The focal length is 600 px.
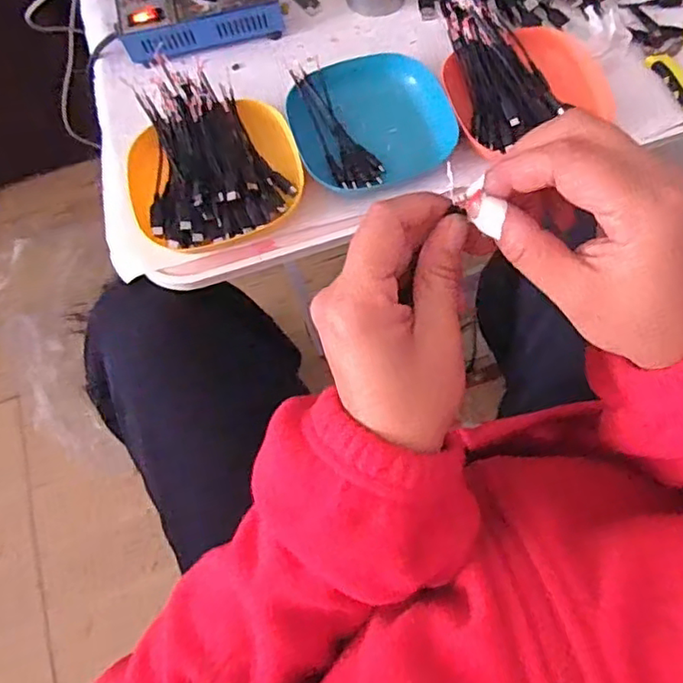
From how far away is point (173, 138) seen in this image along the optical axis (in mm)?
512

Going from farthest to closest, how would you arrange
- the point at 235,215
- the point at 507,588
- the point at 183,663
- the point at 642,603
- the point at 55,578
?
1. the point at 55,578
2. the point at 235,215
3. the point at 183,663
4. the point at 507,588
5. the point at 642,603

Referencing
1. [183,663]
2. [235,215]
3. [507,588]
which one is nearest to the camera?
[507,588]

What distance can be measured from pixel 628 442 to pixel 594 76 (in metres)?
0.370

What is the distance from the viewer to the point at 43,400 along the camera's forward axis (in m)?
0.931

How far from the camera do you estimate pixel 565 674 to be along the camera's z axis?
0.222m

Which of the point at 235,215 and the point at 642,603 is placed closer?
the point at 642,603

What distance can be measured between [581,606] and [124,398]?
38.5 cm

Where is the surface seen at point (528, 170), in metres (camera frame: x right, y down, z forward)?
(0.075, -0.069, 0.230)

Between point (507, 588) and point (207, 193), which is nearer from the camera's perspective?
point (507, 588)

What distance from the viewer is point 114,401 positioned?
52.4 cm

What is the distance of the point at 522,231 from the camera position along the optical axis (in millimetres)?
244

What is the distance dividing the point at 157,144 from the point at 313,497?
0.373m

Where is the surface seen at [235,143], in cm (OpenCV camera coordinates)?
(-8.9, -16.9, 51.1)

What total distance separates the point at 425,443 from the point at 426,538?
0.039 metres

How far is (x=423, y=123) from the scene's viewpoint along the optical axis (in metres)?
0.510

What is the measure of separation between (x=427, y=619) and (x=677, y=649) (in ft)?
0.311

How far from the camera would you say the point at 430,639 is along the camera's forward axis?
0.247m

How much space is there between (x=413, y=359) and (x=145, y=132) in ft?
1.241

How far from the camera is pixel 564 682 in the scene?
220 millimetres

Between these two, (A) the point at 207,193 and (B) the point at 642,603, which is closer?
(B) the point at 642,603

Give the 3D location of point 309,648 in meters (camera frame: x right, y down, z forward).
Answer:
(-0.013, 0.135, 0.284)

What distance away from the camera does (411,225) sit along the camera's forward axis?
0.846 ft
